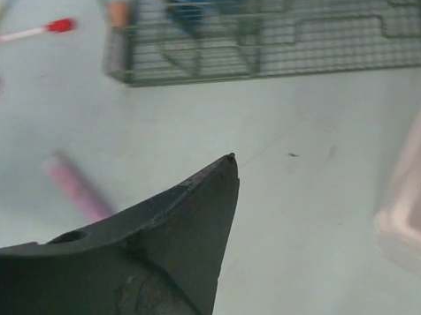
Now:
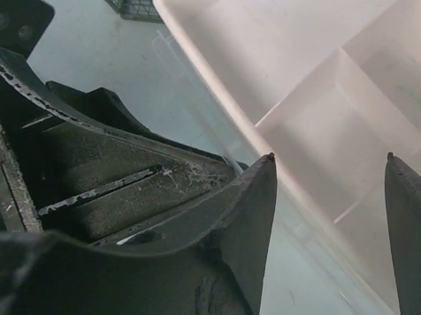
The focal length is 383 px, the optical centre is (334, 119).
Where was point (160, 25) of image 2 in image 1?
[162, 87]
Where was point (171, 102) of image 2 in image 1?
[182, 159]
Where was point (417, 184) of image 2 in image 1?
on the gripper
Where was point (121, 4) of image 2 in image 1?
[125, 74]
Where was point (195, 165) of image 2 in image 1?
moved
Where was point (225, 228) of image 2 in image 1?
on the gripper
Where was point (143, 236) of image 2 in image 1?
on the gripper
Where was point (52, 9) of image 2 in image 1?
moved
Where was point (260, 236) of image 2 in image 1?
on the gripper
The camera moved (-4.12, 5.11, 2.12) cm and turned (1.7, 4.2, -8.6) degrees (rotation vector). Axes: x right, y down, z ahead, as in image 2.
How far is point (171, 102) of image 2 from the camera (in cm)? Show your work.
In image 1: (182, 159)
Lens distortion: small
Without the rotation = (182, 159) rotated by (-1.7, -4.2, 8.6) degrees = (143, 146)
Parallax in y = 146 - 102 = 44 px
Pixels from centre = 146 - 119 = 27 px
Depth = (focal length * move down - pixels from centre * move ahead) / parallax = (383 * 5.11 - 27 * 2.12) / 44 = (1957.13 - 57.24) / 44 = 1899.89 / 44 = 43.2 cm
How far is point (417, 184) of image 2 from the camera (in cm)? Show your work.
In image 1: it moves with the camera, so can't triangulate
Depth by eye ~ 11.0 cm
